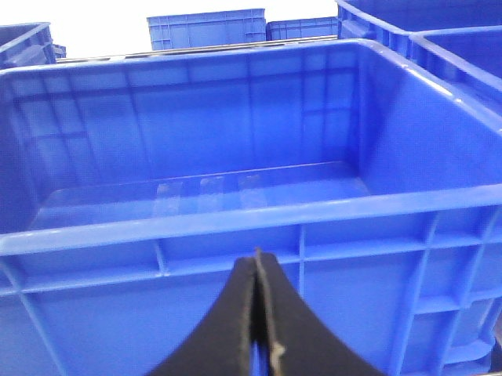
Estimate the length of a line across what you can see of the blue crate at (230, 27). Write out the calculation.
Actual span ≈ 41.7 cm
Edges: (150, 33), (265, 24)
Span in pixels = √((265 − 150)² + (33 − 24)²) = 115 px
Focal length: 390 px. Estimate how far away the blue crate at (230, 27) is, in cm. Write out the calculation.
Depth = focal length × actual span ÷ span in pixels = 390 × 41.7 ÷ 115 = 141.4 cm
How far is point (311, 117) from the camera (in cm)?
48.6
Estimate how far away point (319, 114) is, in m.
0.486
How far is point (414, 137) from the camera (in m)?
0.342
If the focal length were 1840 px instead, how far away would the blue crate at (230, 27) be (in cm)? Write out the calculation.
Depth = focal length × actual span ÷ span in pixels = 1840 × 41.7 ÷ 115 = 667.2 cm
